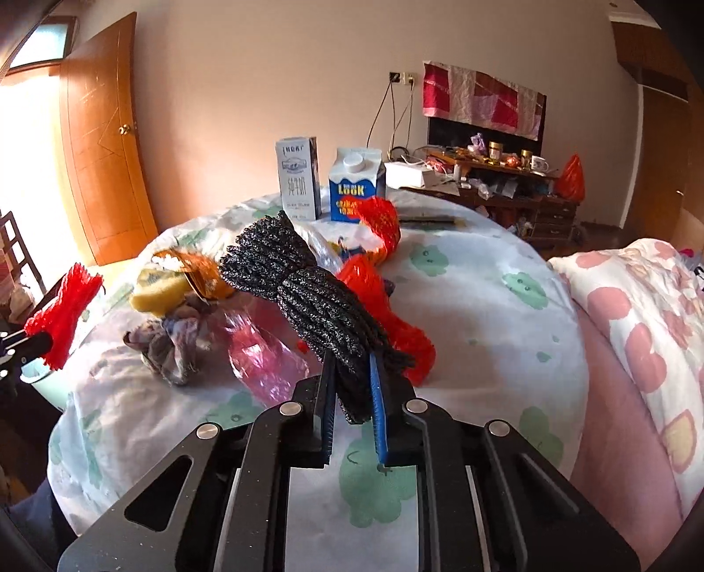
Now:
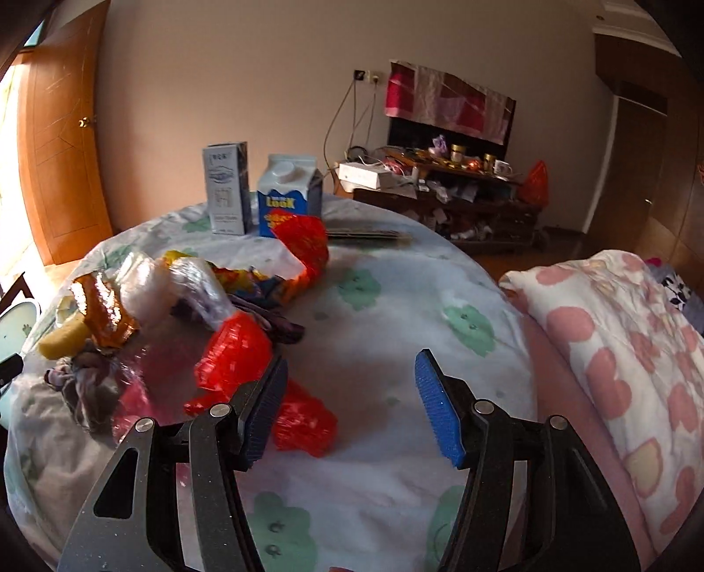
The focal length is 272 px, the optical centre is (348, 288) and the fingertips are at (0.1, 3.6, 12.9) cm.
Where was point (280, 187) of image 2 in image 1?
[350, 176]
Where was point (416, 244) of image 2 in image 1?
[472, 226]
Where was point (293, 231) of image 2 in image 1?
[371, 210]
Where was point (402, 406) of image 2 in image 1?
[482, 345]
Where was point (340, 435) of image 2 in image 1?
[435, 368]
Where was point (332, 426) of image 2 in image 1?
[434, 352]
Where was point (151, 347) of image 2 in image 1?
[255, 301]
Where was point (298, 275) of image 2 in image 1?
[377, 248]
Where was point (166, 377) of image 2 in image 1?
[272, 326]
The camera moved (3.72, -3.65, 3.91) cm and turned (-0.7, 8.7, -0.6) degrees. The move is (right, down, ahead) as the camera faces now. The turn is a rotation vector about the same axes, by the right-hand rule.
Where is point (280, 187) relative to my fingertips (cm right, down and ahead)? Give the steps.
Match in image 1: (350, 176)
Lens distortion: too large to triangulate
Depth by eye ≈ 32.1 cm
Right of the camera ≈ -8.6 cm
Down from the camera ≈ -12.9 cm
From the fingertips = (right, down, depth) - fingertips = (-8.6, -12.9, 32.1) - (0.1, 3.6, 12.9) = (-8.7, -16.5, 19.2) cm
Is that point where the fingertips would close? no
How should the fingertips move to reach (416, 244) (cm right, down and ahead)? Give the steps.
Match in image 1: (472, 226)
Lens distortion: too large to triangulate
Depth by eye ≈ 35.7 cm
Right of the camera ≈ 9.3 cm
Down from the camera ≈ -6.0 cm
From the fingertips = (right, down, depth) - fingertips = (9.3, -6.0, 35.7) - (0.1, 3.6, 12.9) = (9.2, -9.6, 22.8) cm
Is that point where the fingertips would close? no
